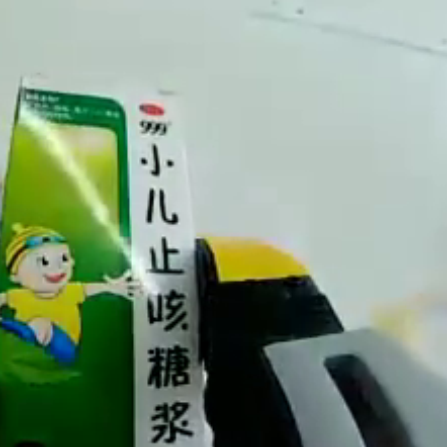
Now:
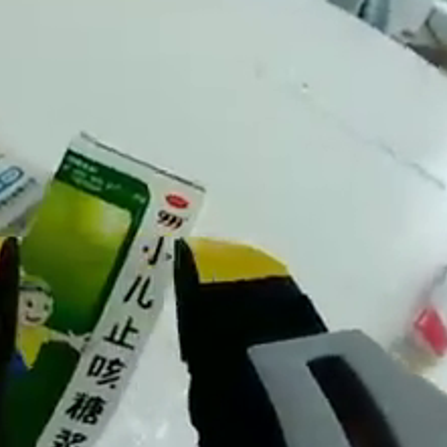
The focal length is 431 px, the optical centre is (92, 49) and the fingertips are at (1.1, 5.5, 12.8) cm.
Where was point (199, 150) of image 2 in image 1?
[209, 107]
